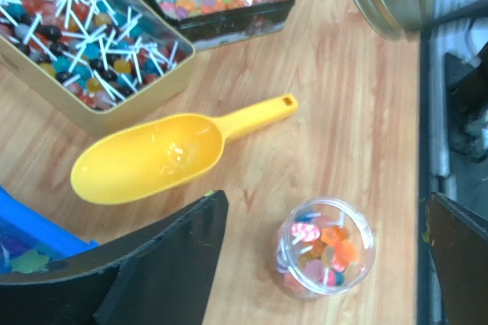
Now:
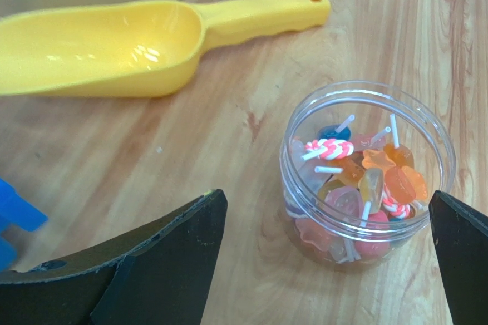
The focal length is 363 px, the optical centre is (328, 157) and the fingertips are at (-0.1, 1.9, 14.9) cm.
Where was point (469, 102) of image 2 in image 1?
[381, 180]
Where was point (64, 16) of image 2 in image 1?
[133, 134]
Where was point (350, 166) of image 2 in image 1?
[316, 244]
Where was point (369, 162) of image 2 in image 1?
[325, 238]
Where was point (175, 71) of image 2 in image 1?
[206, 173]
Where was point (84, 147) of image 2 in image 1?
[135, 219]
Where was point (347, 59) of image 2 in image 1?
[306, 146]
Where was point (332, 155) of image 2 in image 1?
[308, 238]
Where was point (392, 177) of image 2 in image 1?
[338, 247]
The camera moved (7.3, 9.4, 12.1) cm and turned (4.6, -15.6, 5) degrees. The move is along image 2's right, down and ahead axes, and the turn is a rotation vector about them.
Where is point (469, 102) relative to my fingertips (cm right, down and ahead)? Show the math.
Same point in image 1: (381, 180)
Lens distortion: small
With the camera's turn undone = (381, 180) rotated by (-4.6, 15.6, -5) degrees = (493, 203)
Shift in y = 203 - 102 = 101 px
Pixels from centre = 203 - 157 = 46 px
Depth = (focal length · move down - pixels from centre · move ahead) / shift = (363 · 9.4 - 46 · 12.1) / 101 = (3412.2 - 556.6) / 101 = 2855.6 / 101 = 28.3 cm
Right of the camera = (x - centre x) · depth / focal length = (469 - 328) · 28.3 / 363 = 11.0 cm
Down from the camera = (y - centre y) · depth / focal length = (102 - 157) · 28.3 / 363 = -4.3 cm
From the fingertips = (right, down, depth) - fingertips = (11.0, -4.3, 28.3) - (-0.1, 1.9, 14.9) = (11.1, -6.2, 13.4) cm
Between the fingers? no
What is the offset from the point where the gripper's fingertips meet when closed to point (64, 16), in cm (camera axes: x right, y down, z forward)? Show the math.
Same point in image 1: (133, 134)
Lens distortion: small
With the camera's turn undone = (133, 134) rotated by (-4.6, 15.6, -5) degrees = (247, 175)
Shift in x = 247 - 64 = 183 px
Pixels from centre = 247 - 328 = -81 px
Depth = (focal length · move right - pixels from centre · move ahead) / shift = (363 · 7.3 - (-81) · 12.1) / 183 = (2649.9 - (-980.1)) / 183 = 3630 / 183 = 19.8 cm
Right of the camera ≈ -14.7 cm
Down from the camera ≈ -7.8 cm
From the fingertips = (right, down, depth) - fingertips = (-14.7, -7.8, 19.8) - (-0.1, 1.9, 14.9) = (-14.6, -9.7, 4.9) cm
Between the fingers? no
